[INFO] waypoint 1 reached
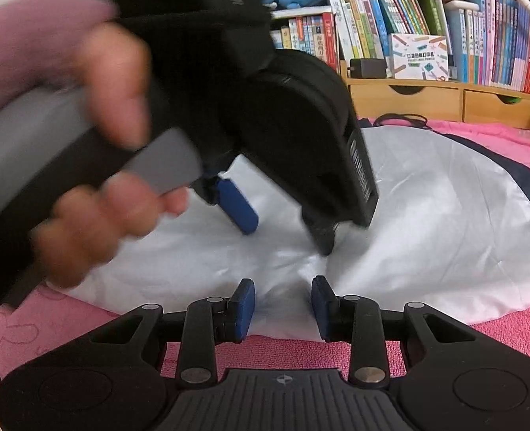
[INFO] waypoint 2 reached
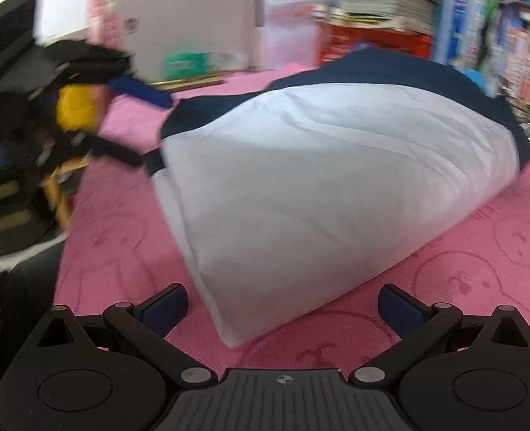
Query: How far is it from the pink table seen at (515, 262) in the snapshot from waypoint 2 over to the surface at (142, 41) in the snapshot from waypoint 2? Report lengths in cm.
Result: 76.2
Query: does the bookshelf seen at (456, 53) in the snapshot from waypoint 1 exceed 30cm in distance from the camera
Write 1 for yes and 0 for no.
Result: 1
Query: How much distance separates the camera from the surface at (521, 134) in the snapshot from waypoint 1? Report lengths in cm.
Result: 39.1
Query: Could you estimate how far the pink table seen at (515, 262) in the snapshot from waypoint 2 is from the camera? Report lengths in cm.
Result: 16.3
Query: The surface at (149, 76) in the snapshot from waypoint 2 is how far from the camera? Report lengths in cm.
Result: 60.8
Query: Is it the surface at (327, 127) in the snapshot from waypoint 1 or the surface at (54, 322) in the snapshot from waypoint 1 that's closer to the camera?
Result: surface at (327, 127) in the snapshot from waypoint 1
